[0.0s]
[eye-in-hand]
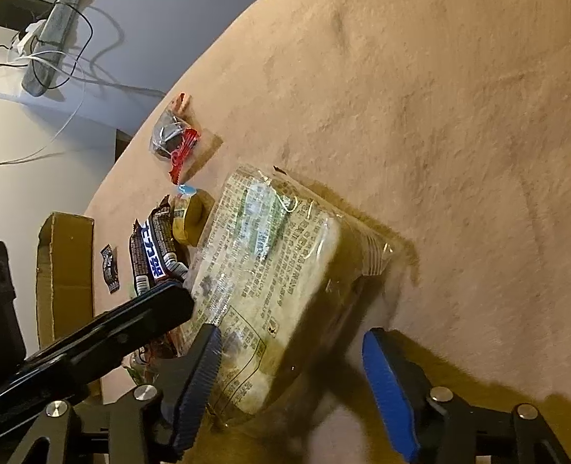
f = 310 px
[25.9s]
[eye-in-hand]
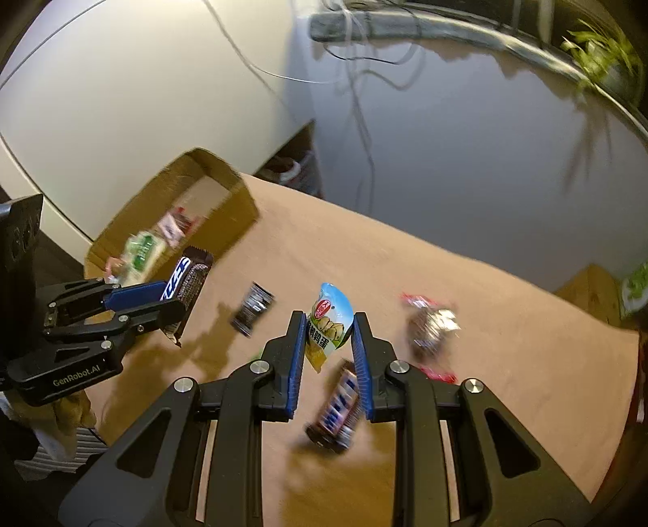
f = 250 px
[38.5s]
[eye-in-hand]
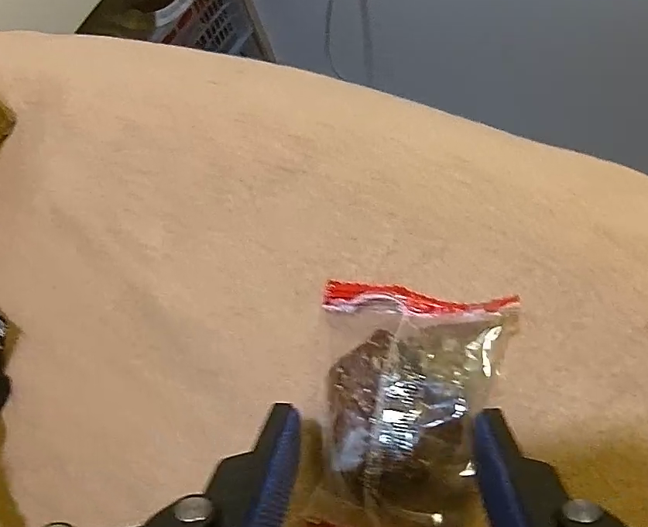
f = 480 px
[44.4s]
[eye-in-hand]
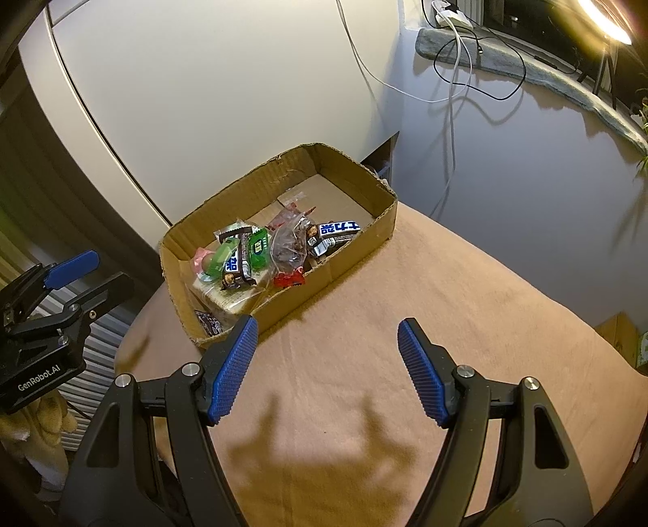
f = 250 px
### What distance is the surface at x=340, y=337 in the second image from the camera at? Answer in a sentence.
In camera coordinates, the surface at x=340, y=337 in the second image has a depth of 10.8 cm.

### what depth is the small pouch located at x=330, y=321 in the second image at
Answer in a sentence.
From the lens, the small pouch located at x=330, y=321 in the second image is about 10.9 cm away.

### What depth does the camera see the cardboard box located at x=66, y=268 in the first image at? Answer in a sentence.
The distance between the camera and the cardboard box located at x=66, y=268 in the first image comes out to 33.0 cm.

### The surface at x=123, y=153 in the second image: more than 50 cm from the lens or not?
No

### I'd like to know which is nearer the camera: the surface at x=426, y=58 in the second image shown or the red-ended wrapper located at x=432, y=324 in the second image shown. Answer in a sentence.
Comparing the surface at x=426, y=58 in the second image shown and the red-ended wrapper located at x=432, y=324 in the second image shown, the smaller distance from the camera belongs to the red-ended wrapper located at x=432, y=324 in the second image shown.

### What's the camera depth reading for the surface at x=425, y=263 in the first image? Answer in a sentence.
The scene depth at the surface at x=425, y=263 in the first image is 11.5 cm.

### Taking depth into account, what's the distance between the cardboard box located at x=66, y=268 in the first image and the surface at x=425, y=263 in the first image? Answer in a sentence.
Taking depth into account, the cardboard box located at x=66, y=268 in the first image and the surface at x=425, y=263 in the first image are 40.2 cm apart.

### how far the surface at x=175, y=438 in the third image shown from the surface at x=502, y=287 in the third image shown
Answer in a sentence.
Going straight from the surface at x=175, y=438 in the third image shown to the surface at x=502, y=287 in the third image shown covers 11.1 cm.

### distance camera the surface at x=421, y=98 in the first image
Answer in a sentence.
From the lens, the surface at x=421, y=98 in the first image is about 12.4 cm away.

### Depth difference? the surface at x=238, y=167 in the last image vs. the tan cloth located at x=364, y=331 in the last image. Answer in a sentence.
With the tan cloth located at x=364, y=331 in the last image set to zero depth, the surface at x=238, y=167 in the last image sits at 9.4 cm.

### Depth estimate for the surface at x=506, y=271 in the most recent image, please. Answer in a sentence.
The z-distance from the camera to the surface at x=506, y=271 in the most recent image is 25.1 cm.

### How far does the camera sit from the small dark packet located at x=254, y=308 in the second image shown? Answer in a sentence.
The distance between the lens and the small dark packet located at x=254, y=308 in the second image shown is 23.8 cm.

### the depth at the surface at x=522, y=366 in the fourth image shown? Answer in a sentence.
The surface at x=522, y=366 in the fourth image shown sits 18.7 cm from the camera.

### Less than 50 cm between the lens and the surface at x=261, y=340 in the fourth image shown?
Yes

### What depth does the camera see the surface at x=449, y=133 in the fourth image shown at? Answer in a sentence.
From where the picture was taken, the surface at x=449, y=133 in the fourth image shown is about 53.6 cm away.

